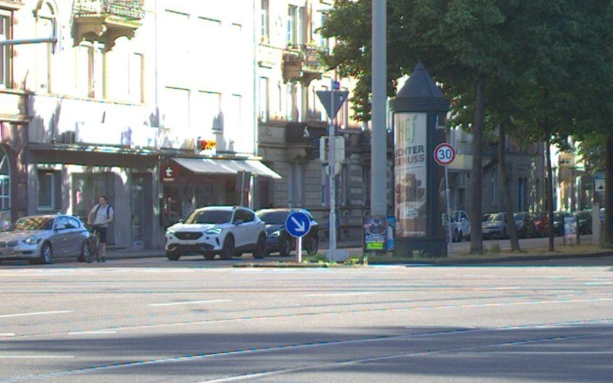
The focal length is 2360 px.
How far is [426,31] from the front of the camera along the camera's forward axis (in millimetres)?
68659

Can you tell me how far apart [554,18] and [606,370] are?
2002 inches

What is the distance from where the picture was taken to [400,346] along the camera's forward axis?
21.2 metres

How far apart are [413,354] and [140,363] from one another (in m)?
2.40

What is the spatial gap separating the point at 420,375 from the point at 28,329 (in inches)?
261

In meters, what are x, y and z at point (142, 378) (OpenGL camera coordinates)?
(-1.21, -1.37, -17.39)

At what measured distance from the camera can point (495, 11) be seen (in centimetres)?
6807

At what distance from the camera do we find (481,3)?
65974 mm

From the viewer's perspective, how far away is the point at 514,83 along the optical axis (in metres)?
73.6

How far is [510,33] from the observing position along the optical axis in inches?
2694

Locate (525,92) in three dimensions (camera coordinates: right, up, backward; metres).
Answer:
(6.89, 3.10, -74.12)

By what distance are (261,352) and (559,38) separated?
160 feet

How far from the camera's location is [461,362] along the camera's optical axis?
1899 cm

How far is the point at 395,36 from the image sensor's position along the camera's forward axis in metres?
61.6

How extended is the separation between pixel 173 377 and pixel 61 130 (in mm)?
60842

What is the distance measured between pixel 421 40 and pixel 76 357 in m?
51.0

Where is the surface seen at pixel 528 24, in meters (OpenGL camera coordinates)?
(6.64, 4.97, -70.42)

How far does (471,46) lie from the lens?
67577 millimetres
